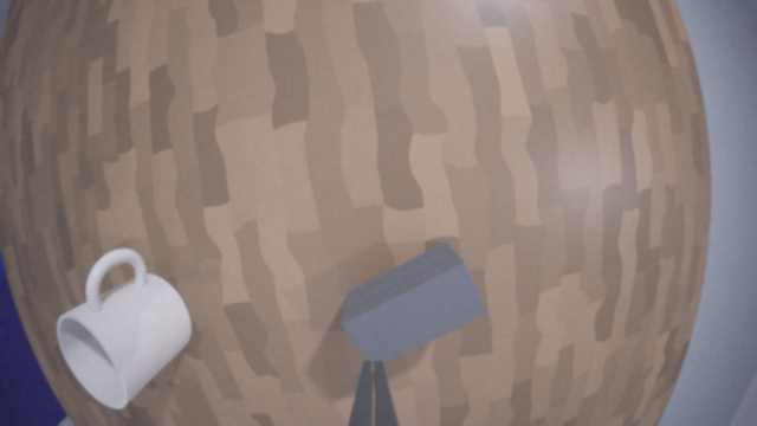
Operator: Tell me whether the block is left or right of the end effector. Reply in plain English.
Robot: Right for the block.
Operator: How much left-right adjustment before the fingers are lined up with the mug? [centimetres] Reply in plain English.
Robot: My estimate is 16.8 cm left.
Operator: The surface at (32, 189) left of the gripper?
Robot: Yes.
